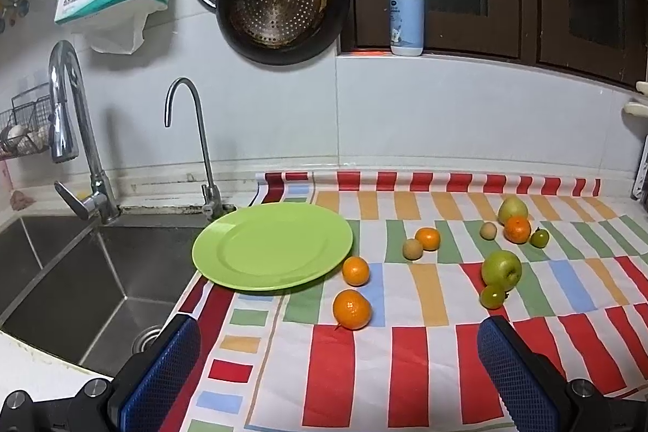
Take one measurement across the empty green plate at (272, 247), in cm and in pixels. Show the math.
Real size ≈ 21.8 cm
Edges: (192, 254), (353, 239)
Size in the image = √((353 − 192)² + (254 − 239)²) = 162 px
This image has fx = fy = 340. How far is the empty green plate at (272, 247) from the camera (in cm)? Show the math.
Depth = focal length × real size ÷ size in the image = 340 × 21.8 ÷ 162 = 45.8 cm
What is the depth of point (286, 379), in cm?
27.5
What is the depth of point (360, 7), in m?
0.533
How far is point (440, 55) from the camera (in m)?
0.561
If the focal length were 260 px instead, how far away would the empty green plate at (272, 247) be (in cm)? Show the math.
Depth = focal length × real size ÷ size in the image = 260 × 21.8 ÷ 162 = 35.0 cm
